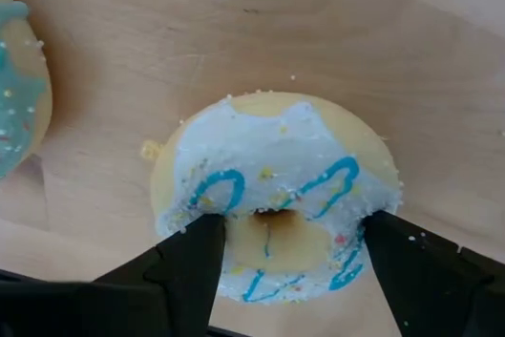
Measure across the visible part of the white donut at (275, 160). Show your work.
Actual size ≈ 7.4 cm
Opposite edges: (158, 218), (396, 175)
Apparent size = sqrt((396 - 158)^2 + (218 - 175)^2) = 242 px
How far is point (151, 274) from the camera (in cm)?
6.0
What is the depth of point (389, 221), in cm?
9.3
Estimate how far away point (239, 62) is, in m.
0.095
